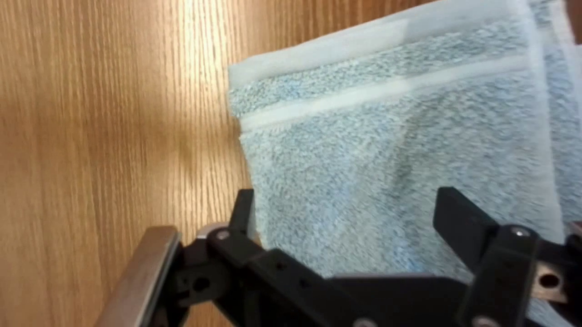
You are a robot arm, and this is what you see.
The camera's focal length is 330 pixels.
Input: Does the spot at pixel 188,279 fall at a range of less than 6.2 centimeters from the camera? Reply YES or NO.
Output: NO
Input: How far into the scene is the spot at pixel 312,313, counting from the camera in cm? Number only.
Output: 7.2
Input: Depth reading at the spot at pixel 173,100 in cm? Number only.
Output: 20.2
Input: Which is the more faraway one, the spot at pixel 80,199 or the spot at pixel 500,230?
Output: spot at pixel 80,199
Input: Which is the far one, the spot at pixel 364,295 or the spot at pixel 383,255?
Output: spot at pixel 383,255
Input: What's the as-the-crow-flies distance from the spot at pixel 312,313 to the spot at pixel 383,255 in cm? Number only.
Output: 12.5
